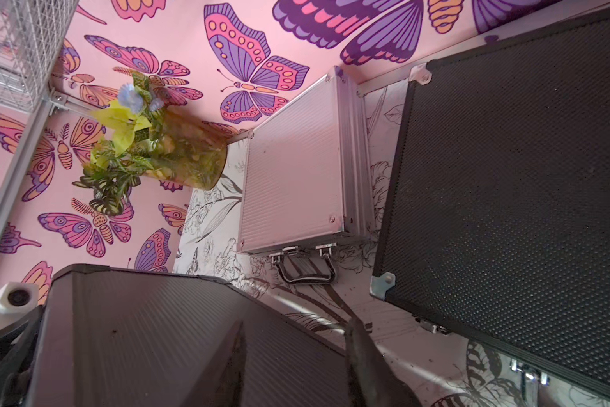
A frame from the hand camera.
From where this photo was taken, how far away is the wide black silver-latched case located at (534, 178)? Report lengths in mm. 164
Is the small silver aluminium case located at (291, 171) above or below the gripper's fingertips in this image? Above.
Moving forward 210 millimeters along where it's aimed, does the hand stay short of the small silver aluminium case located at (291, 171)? Yes.
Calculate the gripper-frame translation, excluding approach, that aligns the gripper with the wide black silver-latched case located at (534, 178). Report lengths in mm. right: 149, up: 18
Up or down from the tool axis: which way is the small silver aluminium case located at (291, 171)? down
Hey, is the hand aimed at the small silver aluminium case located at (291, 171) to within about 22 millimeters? No.
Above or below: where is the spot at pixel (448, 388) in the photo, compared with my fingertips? Below.
